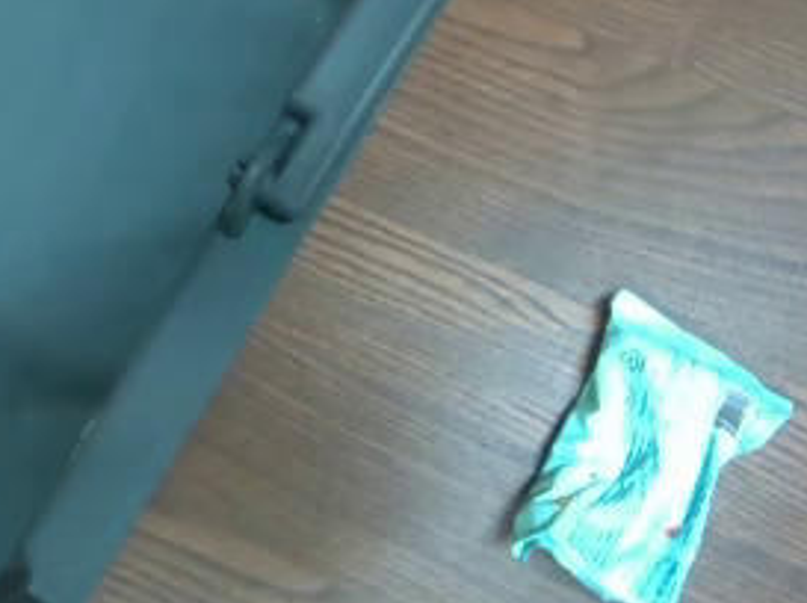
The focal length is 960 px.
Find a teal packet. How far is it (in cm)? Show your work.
Position in the image: (678, 412)
Edge pixels: (579, 581), (707, 348)
Apparent size = √((707 − 579)² + (581 − 348)²) = 266 px
True size ≈ 11.4 cm
Distance = focal length × true size ÷ apparent size = 960 × 11.4 ÷ 266 = 41.1 cm
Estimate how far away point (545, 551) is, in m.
0.424
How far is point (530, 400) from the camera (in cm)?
43.7
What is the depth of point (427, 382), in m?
0.443
